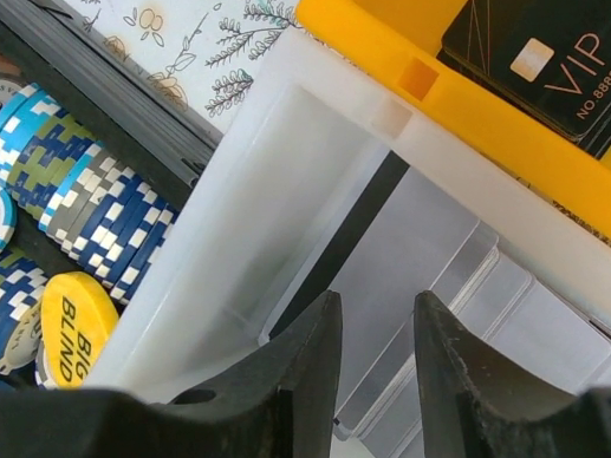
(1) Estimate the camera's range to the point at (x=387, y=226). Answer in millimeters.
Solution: 178
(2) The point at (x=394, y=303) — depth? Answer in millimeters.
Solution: 178
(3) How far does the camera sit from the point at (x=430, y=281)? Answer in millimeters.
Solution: 171
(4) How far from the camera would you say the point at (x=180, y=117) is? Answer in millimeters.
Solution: 211
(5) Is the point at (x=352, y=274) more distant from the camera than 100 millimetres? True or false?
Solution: true
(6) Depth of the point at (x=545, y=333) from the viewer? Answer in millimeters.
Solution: 155
